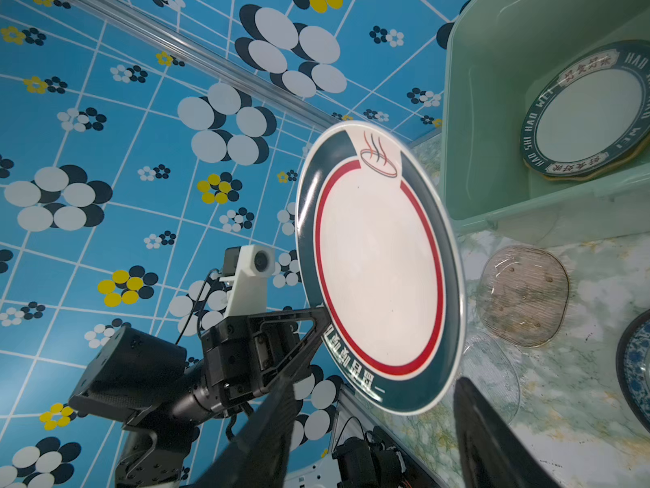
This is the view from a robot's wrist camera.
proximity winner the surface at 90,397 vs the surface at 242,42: the surface at 90,397
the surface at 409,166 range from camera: 12 centimeters
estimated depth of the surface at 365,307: 21 centimeters
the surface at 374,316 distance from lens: 20 centimeters
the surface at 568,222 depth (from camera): 26 centimeters
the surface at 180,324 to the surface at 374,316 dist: 66 centimeters
